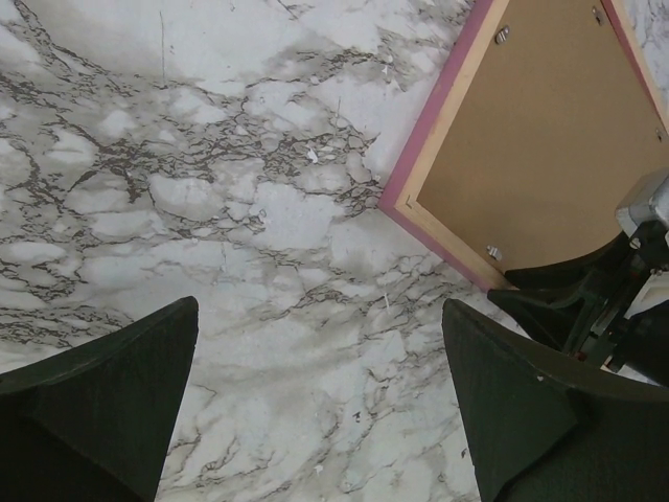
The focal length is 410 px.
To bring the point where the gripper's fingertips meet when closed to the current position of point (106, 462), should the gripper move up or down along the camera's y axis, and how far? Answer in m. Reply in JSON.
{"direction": "down", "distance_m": 0.027}

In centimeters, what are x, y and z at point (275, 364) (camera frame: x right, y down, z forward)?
(-4.1, 7.1, 26.8)

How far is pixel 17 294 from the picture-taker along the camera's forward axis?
7.38 inches

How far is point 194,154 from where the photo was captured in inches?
8.82

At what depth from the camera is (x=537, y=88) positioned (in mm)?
371

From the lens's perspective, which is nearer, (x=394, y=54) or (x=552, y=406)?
(x=552, y=406)

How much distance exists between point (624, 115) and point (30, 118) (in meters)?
0.553

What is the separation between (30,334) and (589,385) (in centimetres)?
22.6

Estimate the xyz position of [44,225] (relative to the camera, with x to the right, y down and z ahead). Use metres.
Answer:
(-0.138, -0.014, 0.190)

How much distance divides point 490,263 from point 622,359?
0.125m

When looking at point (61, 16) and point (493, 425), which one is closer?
point (493, 425)

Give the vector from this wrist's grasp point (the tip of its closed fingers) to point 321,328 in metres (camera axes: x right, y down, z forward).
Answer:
(-0.005, 0.032, 0.136)

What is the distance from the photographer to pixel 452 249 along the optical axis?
12.79 inches

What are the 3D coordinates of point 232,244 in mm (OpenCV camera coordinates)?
(-62, -7, 242)

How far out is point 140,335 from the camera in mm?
106

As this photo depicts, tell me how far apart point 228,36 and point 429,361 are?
0.284m

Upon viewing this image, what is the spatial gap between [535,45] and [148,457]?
416 mm

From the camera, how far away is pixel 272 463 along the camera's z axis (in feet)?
0.907

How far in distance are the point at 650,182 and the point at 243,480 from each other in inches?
11.96

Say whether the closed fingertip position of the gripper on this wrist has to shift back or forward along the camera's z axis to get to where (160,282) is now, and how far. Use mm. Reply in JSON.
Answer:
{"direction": "forward", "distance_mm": 73}

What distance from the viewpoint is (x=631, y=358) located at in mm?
263

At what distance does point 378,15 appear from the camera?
0.917 feet

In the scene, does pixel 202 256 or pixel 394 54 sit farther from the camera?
pixel 394 54

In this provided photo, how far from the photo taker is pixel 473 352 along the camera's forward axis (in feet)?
0.383

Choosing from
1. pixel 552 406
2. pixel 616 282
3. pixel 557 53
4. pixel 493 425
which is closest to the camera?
pixel 552 406

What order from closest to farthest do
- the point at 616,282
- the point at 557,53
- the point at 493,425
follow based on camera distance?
the point at 493,425 < the point at 616,282 < the point at 557,53

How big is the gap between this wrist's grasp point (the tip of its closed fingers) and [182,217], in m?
0.116
